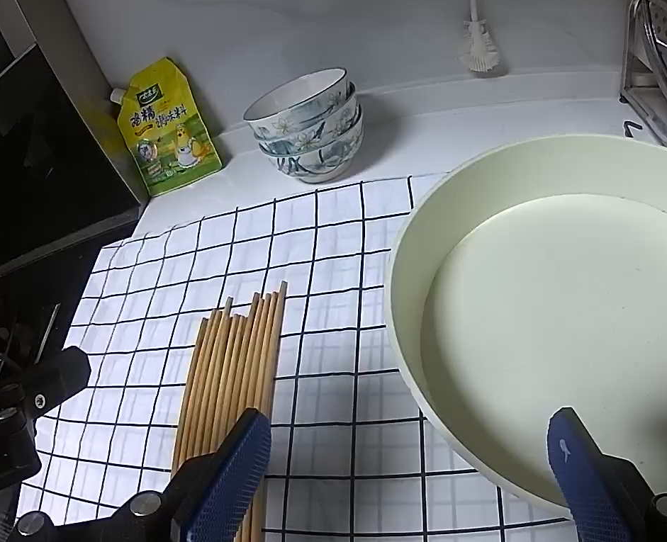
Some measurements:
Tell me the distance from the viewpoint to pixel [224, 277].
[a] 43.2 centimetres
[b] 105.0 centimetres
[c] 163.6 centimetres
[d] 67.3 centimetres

[a] 43.2 centimetres

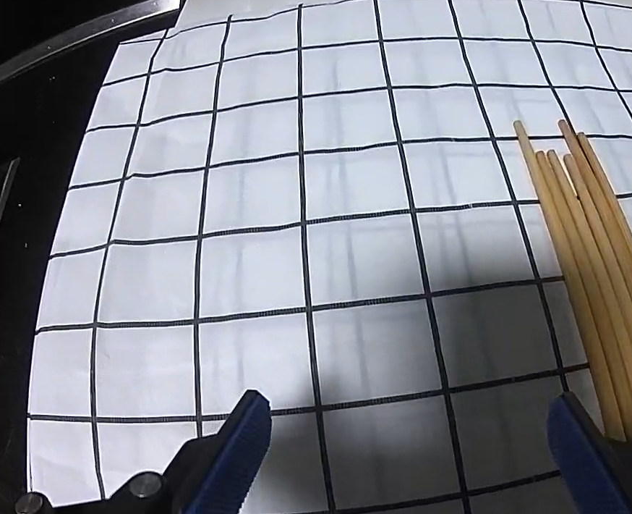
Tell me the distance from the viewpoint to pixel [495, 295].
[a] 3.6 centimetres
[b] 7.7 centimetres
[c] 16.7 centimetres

[c] 16.7 centimetres

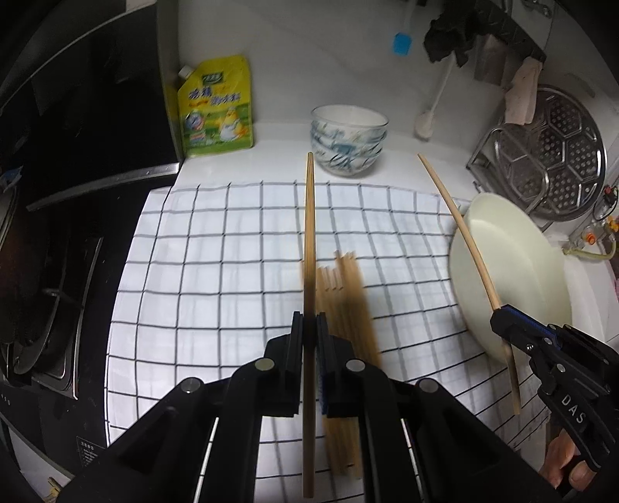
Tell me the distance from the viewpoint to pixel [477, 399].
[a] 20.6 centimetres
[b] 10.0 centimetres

[a] 20.6 centimetres

